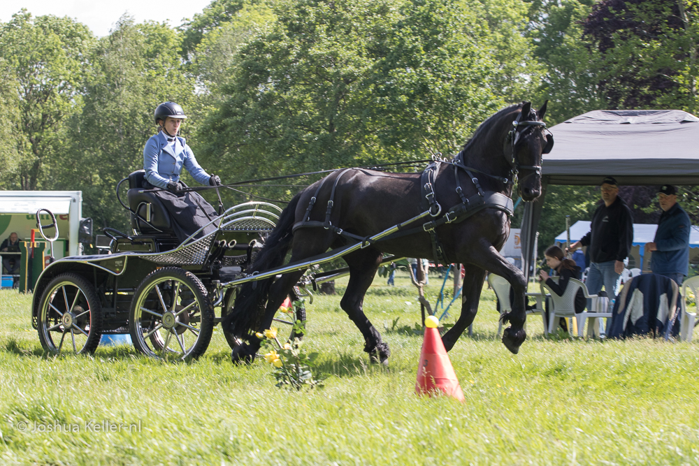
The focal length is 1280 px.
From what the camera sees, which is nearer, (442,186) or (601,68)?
(442,186)

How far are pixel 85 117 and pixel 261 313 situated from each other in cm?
5465

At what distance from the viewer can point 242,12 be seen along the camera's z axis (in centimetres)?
6894

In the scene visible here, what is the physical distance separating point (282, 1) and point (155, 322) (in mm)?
26567

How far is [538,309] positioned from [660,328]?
1851mm

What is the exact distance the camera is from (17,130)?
238ft

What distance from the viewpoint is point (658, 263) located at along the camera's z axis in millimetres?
15281

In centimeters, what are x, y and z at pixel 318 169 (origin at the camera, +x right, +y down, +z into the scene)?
(-78, -159, 3206)

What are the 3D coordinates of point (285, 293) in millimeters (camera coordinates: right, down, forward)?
(-541, 514, 10844)

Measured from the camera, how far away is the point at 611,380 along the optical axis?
30.7 ft

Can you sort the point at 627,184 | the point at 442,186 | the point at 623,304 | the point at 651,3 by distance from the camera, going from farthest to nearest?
the point at 651,3
the point at 627,184
the point at 623,304
the point at 442,186

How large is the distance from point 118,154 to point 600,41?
29.2 metres

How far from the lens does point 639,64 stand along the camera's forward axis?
115 feet

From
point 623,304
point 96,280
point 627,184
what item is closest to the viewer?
point 96,280

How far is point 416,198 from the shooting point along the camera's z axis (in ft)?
33.0

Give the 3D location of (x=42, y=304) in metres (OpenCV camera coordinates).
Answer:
(-2.93, 0.69, 12.26)

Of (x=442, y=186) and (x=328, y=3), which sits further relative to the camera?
(x=328, y=3)

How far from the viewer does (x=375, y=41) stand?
34.9m

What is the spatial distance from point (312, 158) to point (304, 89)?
14.5 feet

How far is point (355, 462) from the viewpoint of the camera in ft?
18.9

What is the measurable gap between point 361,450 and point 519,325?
3830 mm

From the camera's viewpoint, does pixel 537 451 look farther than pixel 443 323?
No

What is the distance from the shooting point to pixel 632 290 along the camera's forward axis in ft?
47.4
